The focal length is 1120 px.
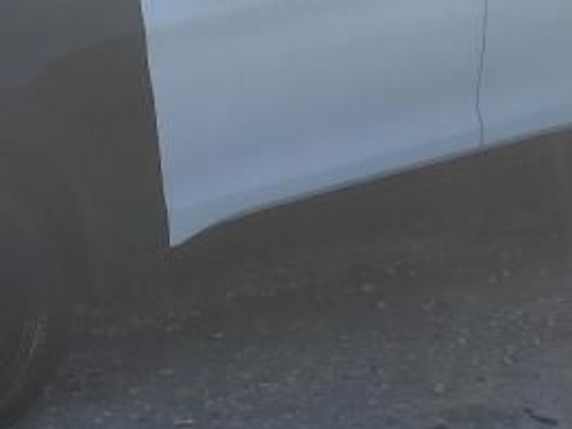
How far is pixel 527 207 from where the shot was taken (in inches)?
189

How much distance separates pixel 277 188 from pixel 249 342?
65 centimetres

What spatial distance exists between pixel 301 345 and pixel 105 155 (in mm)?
1061

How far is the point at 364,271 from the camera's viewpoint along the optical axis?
4166 millimetres

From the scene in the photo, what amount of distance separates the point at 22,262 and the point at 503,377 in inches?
58.2

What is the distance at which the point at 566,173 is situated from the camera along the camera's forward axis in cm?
403

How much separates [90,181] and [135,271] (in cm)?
30

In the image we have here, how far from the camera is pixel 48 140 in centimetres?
271

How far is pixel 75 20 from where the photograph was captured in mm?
2716

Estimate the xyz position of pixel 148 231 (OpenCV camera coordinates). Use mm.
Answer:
(-362, 46, 2937)

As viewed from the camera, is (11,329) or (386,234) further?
(386,234)

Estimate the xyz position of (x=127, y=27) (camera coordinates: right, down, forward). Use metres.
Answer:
(-0.40, -0.47, 2.78)

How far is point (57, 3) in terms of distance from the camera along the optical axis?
8.87ft

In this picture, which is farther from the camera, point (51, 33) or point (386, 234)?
point (386, 234)

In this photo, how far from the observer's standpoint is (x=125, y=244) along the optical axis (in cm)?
292

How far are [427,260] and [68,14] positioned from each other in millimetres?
2016

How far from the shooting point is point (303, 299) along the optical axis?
3.91m

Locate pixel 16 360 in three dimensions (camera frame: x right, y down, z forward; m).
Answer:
(-0.70, 0.38, 2.86)

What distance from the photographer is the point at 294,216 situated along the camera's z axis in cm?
321

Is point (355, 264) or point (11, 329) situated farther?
point (355, 264)

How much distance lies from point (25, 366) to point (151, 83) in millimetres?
807
